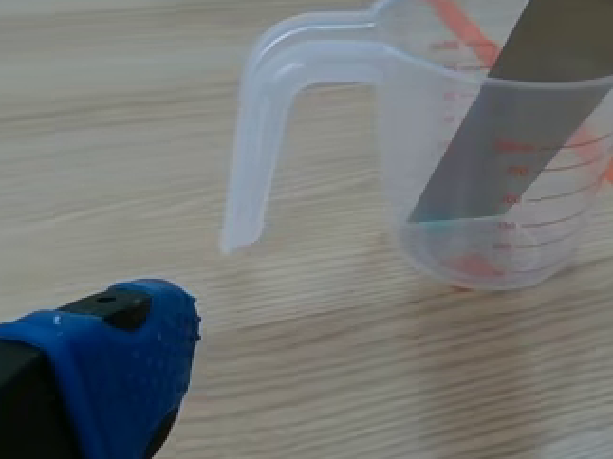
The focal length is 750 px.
Query: how far away is the spot at pixel (x=511, y=146) from the camera in this shot
Use inches.
Result: 8.7 inches
Query: Looking at this photo, what's the depth of the metal plate near (x=553, y=78) (inches)?
Result: 8.2 inches
Query: Under 19 inches from the camera, the spot at pixel (x=329, y=387)? True or false?
Result: true
Query: Is it the case that the spot at pixel (x=465, y=313) is closer to the camera than the spot at pixel (x=55, y=403)? True or false?
Result: false
Query: Find the distance between the spot at pixel (x=473, y=243) and the camera. Use inches.
Result: 9.8 inches
Query: What's the distance from my viewpoint to the spot at pixel (x=38, y=293) (inches)?
Result: 10.9 inches
